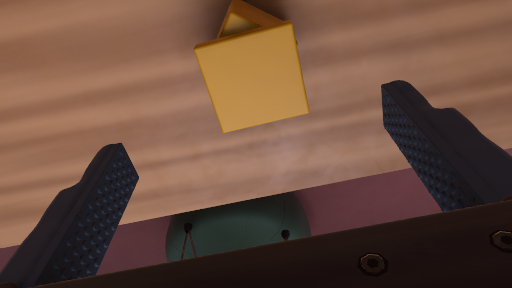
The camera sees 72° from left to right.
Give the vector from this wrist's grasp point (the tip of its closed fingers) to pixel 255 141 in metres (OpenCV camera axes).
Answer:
(0.001, 0.002, 0.191)

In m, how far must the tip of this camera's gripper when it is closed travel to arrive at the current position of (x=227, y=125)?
0.104

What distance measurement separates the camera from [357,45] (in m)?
0.297

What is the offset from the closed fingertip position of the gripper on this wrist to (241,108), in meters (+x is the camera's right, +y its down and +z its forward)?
(-0.008, -0.021, 0.095)

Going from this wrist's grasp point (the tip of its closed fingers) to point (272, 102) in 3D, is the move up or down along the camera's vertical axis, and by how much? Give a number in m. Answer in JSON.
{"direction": "up", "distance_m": 0.024}

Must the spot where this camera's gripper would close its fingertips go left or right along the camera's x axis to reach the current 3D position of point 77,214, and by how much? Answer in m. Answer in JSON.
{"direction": "left", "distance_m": 0.056}

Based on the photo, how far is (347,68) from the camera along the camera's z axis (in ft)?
1.008

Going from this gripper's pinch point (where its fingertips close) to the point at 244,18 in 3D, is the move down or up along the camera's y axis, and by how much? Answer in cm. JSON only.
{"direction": "up", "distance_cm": 7.6}

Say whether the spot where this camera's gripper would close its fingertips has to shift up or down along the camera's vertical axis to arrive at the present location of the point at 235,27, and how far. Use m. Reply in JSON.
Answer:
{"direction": "up", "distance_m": 0.071}

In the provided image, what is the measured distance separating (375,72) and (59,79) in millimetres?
275

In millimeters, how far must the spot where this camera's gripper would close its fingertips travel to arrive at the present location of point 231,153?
199

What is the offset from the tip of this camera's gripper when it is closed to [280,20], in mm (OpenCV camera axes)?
(21, -93, 126)

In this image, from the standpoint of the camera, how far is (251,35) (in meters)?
0.222

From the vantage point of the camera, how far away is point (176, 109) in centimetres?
32.4

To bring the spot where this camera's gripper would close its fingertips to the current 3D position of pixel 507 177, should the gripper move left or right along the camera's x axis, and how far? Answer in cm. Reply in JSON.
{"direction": "right", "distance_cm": 6.1}

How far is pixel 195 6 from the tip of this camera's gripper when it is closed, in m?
0.170

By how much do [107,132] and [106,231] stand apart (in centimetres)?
23.0

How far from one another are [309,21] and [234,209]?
35.18 inches

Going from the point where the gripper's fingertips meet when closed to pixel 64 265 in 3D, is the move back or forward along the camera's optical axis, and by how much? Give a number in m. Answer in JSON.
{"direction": "back", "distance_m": 0.049}

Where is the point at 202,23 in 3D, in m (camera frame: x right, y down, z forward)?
(-0.043, -0.097, 0.286)
